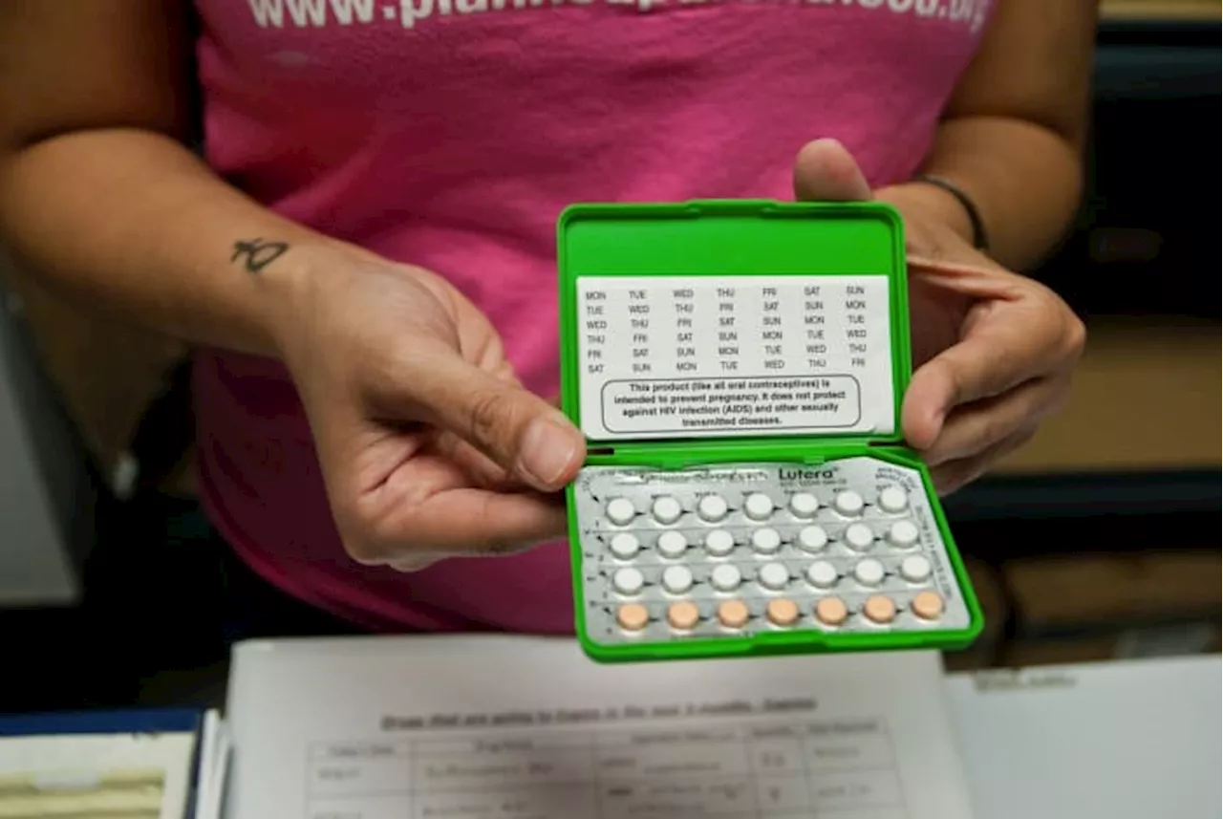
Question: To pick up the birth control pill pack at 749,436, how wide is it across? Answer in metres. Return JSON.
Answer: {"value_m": 0.087}

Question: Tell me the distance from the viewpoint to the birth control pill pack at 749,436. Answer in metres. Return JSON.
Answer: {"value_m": 0.458}

